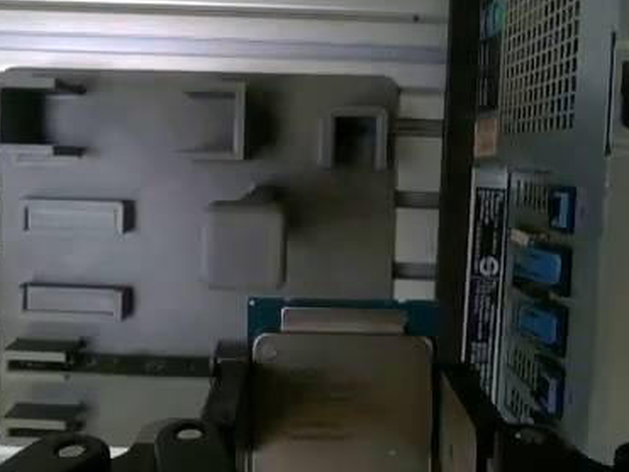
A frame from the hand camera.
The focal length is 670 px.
Operator: For this photo, is the cpu at (341, 403) or the spot at (38, 292) closer to the camera?
Robot: the cpu at (341, 403)
Operator: Find the depth of the spot at (507, 111). Report lengths in cm.
Robot: 29.3 cm
Operator: farther from camera: the spot at (543, 201) or the spot at (205, 77)?
Robot: the spot at (205, 77)
